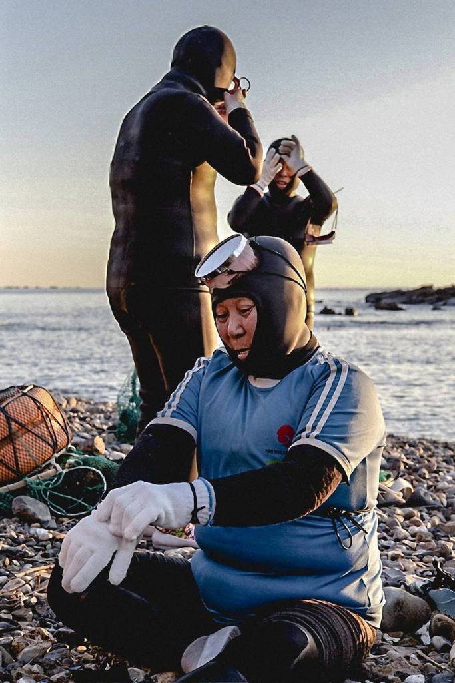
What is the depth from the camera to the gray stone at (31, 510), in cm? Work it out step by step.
Edges: (11, 504), (51, 518)
Actual size across the view ≈ 23.9 cm
Size in the image = √((51 - 11)² + (518 - 504)²) = 42 px
Focal length ≈ 840 px
Depth = focal length × actual size / size in the image = 840 × 23.9 / 42 = 478.0 cm
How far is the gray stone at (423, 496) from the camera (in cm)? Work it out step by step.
Edges: (406, 501), (440, 503)
Actual size across the view ≈ 22.7 cm
Size in the image = √((440 - 406)² + (503 - 501)²) = 34 px
Depth = focal length × actual size / size in the image = 840 × 22.7 / 34 = 560.8 cm
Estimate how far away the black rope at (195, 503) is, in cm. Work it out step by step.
Edges: (193, 482), (195, 524)
Actual size across the view ≈ 10.9 cm
Size in the image = √((195 - 193)² + (524 - 482)²) = 42 px
Depth = focal length × actual size / size in the image = 840 × 10.9 / 42 = 218.0 cm
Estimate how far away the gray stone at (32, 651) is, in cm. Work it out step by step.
Edges: (17, 659), (51, 643)
Actual size across the view ≈ 12.6 cm
Size in the image = √((51 - 17)² + (659 - 643)²) = 38 px
Depth = focal length × actual size / size in the image = 840 × 12.6 / 38 = 278.5 cm
